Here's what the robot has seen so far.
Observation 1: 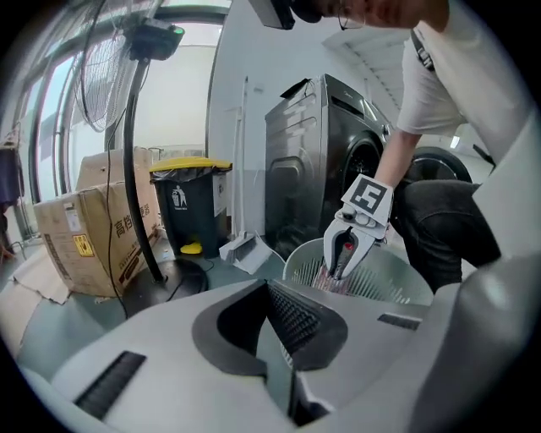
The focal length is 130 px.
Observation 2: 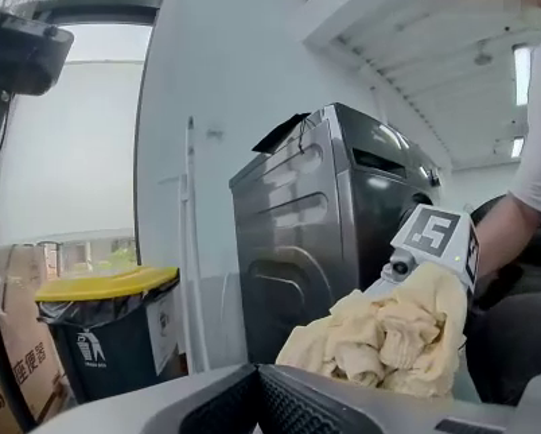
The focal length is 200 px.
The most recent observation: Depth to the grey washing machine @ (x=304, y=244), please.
It's about 415 mm away.
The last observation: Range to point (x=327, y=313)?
350 mm or so.
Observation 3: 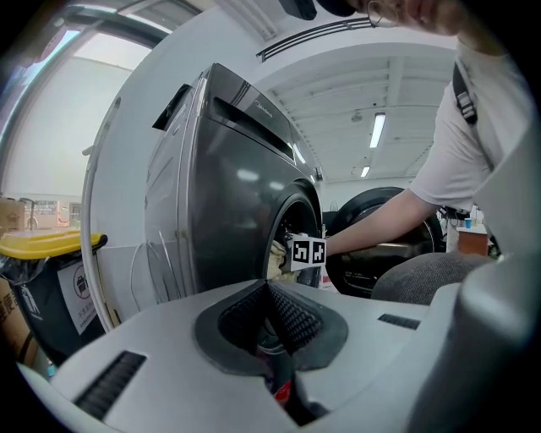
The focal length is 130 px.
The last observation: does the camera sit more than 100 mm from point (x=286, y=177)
Yep.
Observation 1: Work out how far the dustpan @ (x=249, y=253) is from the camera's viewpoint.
About 751 mm.
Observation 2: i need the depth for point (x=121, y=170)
Estimated at 963 mm.
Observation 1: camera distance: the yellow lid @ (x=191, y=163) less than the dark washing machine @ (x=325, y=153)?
Nope.
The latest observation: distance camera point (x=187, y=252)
Depth: 105 mm.
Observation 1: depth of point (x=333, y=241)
About 243 mm.
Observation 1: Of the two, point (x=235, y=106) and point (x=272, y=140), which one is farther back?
I think point (x=235, y=106).
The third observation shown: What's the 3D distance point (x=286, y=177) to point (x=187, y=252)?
Around 202 mm, point to point.
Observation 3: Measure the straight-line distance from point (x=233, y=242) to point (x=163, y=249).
roughly 119 mm
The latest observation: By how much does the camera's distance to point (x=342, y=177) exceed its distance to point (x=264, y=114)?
It's 3654 mm deeper.
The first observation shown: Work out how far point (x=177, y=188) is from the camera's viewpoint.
The camera is 542 mm from point (x=177, y=188).
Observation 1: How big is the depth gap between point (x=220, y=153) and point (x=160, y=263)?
I'd say 301 mm.
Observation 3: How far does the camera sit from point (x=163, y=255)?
The depth is 163 mm.
